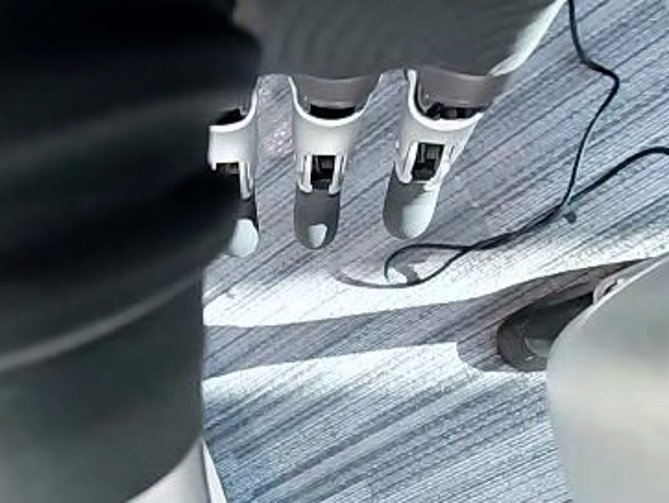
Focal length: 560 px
Distance from camera to point column 281, row 346 minus distance to point column 182, row 283: what is it in inches? Round it. Answer: about 22 inches
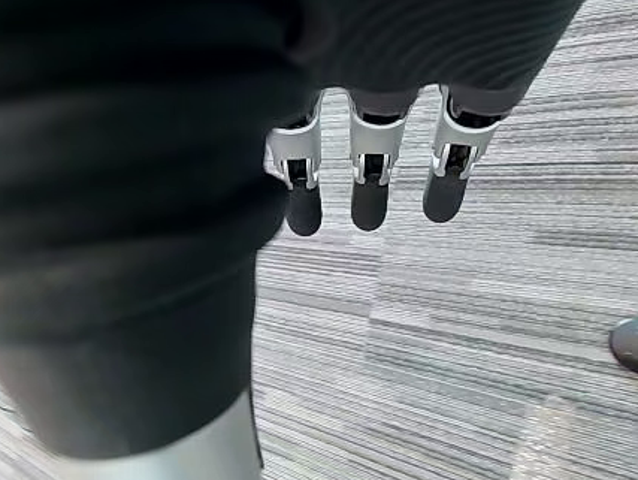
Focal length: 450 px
Distance from camera to point column 553, row 402 minus distance to point column 62, row 237: what is it in inches? Round it. Answer: about 19 inches
